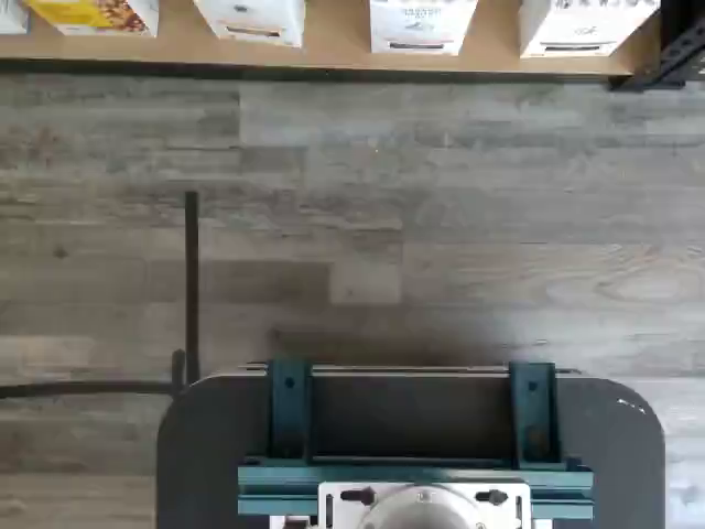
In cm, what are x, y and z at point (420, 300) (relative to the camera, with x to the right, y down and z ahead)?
(8.8, 3.5, 99.2)

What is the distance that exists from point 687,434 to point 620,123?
470 mm

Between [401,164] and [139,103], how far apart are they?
0.402 meters

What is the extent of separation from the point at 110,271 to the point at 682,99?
0.895 meters

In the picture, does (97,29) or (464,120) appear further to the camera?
(464,120)

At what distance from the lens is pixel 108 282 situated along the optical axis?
0.988 metres

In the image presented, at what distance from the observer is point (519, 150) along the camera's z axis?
3.297 feet

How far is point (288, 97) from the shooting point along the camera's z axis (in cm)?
100.2

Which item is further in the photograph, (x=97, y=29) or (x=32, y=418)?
(x=32, y=418)

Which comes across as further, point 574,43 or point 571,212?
point 571,212

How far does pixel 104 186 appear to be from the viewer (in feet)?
3.254

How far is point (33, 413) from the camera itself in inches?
38.64

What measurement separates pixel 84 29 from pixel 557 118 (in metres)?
0.679

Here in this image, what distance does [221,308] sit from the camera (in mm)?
990

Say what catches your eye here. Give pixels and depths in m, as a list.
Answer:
- grey wood-grain floor [441,219]: 0.998 m

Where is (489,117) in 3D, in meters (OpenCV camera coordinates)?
(0.193, -0.240, 1.006)

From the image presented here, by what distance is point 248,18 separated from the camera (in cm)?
81.5

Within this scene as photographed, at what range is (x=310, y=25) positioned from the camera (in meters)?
0.930
